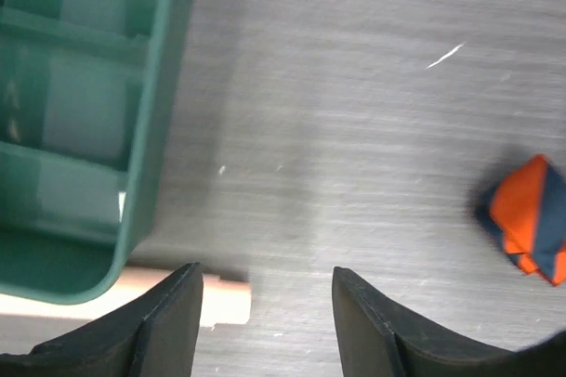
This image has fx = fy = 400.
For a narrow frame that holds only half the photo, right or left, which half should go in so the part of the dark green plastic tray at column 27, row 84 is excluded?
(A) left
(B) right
(B)

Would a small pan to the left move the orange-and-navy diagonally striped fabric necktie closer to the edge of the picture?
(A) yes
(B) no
(A)

